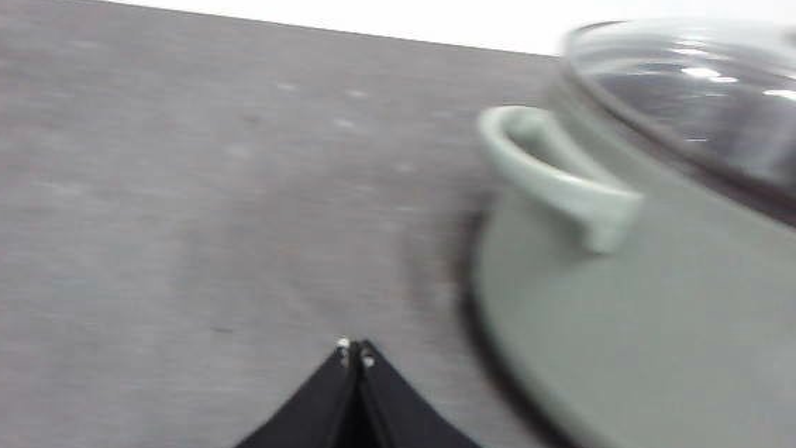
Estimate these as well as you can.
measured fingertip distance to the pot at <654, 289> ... 0.129 m
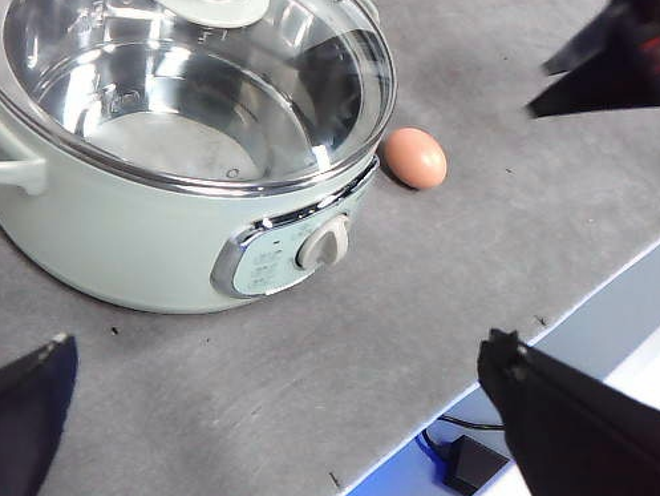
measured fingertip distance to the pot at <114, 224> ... 0.186 m
